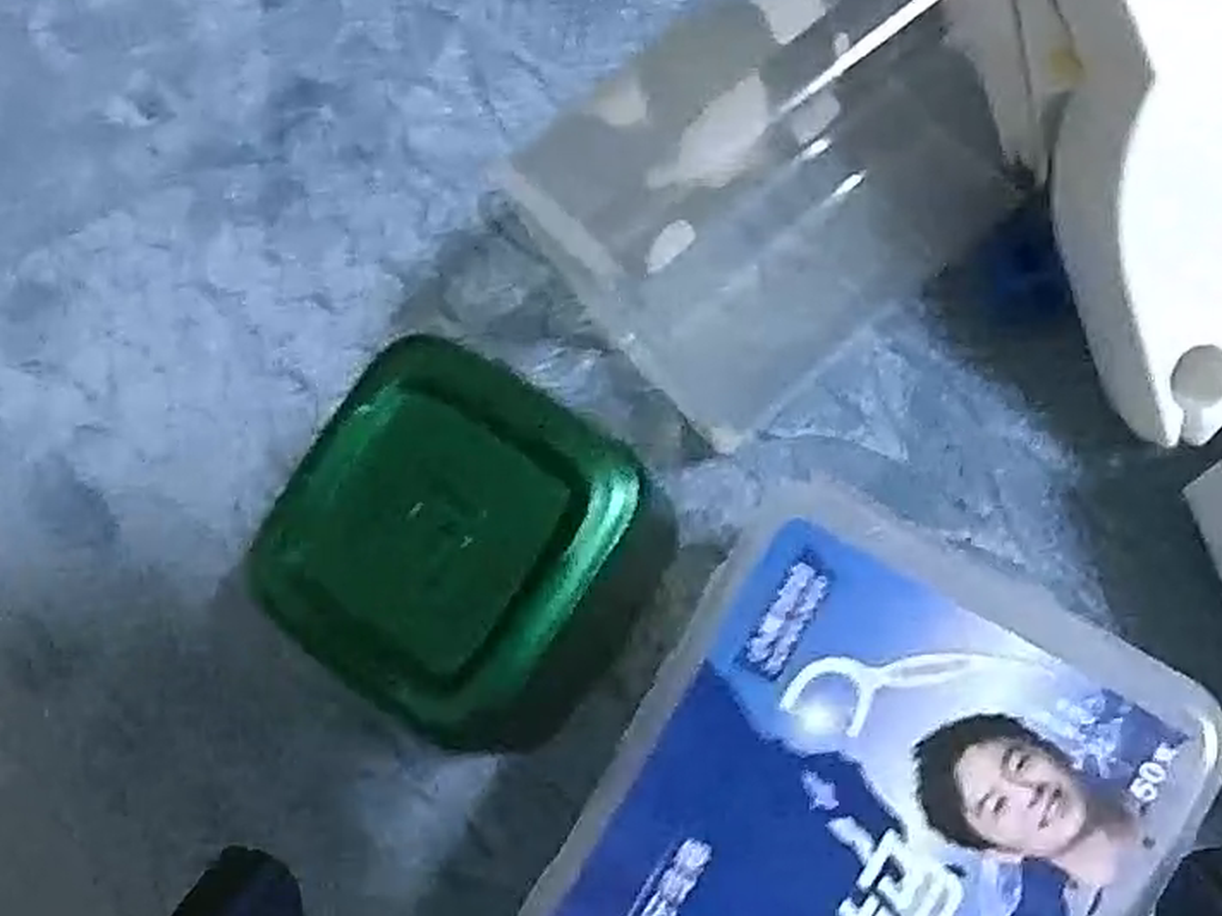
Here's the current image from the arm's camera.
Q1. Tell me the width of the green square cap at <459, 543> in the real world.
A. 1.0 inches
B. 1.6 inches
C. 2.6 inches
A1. B

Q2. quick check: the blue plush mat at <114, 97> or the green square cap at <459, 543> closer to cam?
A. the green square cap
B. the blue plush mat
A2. A

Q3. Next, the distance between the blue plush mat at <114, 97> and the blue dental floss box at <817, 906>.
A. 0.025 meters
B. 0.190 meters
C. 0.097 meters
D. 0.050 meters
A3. B

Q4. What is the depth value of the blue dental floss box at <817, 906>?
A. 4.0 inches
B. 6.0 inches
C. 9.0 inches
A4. A

